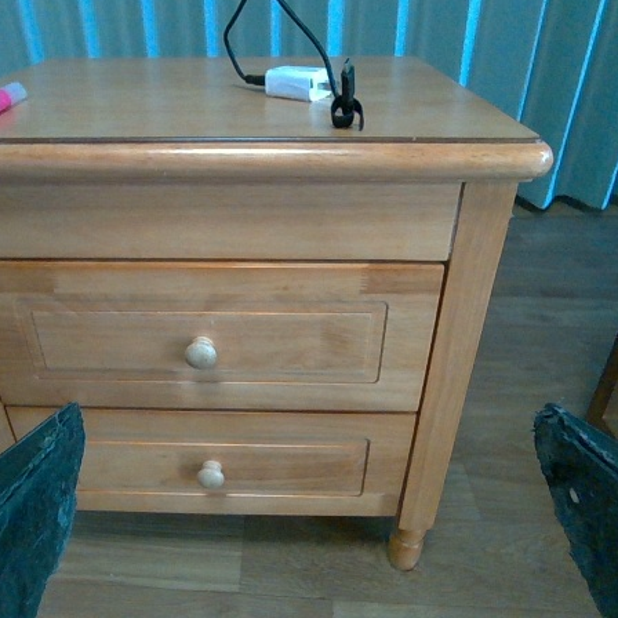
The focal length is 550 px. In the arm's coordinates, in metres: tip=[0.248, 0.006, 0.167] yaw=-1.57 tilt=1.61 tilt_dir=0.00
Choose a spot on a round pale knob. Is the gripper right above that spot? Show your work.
Round pale knob: at (202, 353)
Going straight down, the gripper lands: below the image
Offset right in the image: about -0.055 m
Offset up in the image: about 0.279 m
Image right, in the arm's axes = (cos(yaw), sin(yaw)) = (cos(-1.57), sin(-1.57)) = (0.001, -1.000)
Image up, in the arm's axes = (-sin(yaw), cos(yaw)) = (1.000, 0.001)
Move = offset right * image right + offset up * image up = -0.055 * (0.001, -1.000) + 0.279 * (1.000, 0.001) = (0.279, 0.055) m
Goal = tip + move = (0.248, 0.006) + (0.279, 0.055) = (0.527, 0.061) m
Length of the move = sqrt(0.279^2 + 0.055^2) = 0.284 m
Lined up (within 0.02 m)? 0.284 >= 0.02, so no
